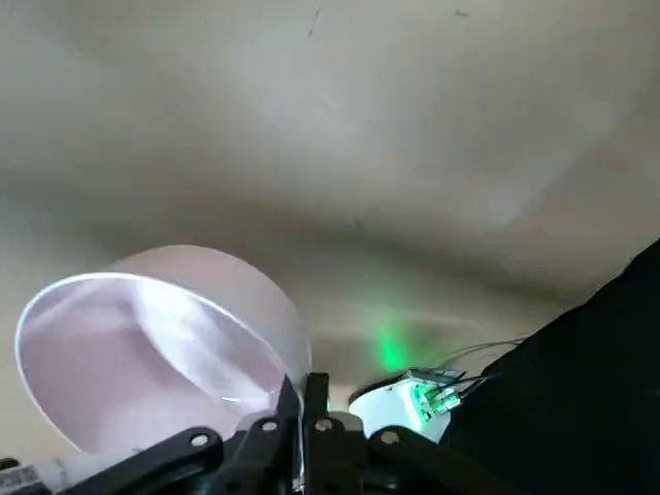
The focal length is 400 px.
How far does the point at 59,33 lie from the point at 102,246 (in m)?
0.188

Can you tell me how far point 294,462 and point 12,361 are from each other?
0.499m

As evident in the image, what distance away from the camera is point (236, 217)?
1.228 feet

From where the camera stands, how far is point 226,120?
0.985ft

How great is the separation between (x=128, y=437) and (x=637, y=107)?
490mm

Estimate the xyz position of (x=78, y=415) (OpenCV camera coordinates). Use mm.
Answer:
(-103, 68, 162)

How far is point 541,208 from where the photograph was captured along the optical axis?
46.8 centimetres

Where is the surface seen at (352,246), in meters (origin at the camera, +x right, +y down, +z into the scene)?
(0.023, -0.003, 0.445)

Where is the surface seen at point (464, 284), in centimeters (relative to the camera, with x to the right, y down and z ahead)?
(18.7, 4.9, 55.9)

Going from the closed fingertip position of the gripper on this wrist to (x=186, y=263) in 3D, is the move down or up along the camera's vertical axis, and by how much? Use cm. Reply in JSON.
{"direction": "up", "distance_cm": 5.0}

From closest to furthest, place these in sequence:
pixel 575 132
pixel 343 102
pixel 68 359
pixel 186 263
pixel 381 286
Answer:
pixel 186 263 < pixel 68 359 < pixel 343 102 < pixel 575 132 < pixel 381 286

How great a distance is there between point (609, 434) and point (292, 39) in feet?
2.330

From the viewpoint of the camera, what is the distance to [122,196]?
330mm

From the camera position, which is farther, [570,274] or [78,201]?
[570,274]

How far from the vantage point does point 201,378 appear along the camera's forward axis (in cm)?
19.9

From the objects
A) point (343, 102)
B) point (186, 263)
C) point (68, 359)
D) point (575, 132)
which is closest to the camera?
point (186, 263)

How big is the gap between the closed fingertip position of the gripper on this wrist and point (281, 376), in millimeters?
32

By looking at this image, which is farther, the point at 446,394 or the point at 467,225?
the point at 446,394

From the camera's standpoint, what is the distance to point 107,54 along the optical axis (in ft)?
0.816

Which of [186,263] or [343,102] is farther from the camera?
[343,102]

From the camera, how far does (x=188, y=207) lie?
1.163ft

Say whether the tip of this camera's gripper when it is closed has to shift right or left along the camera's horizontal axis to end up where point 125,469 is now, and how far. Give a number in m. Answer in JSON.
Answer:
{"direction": "left", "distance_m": 0.039}

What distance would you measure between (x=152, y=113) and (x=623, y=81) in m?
0.400

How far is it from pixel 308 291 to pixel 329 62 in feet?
0.912

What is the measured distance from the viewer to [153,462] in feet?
0.307

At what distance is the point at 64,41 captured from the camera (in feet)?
0.784

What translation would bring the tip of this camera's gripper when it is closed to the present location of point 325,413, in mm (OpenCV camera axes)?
(7, -5, -36)
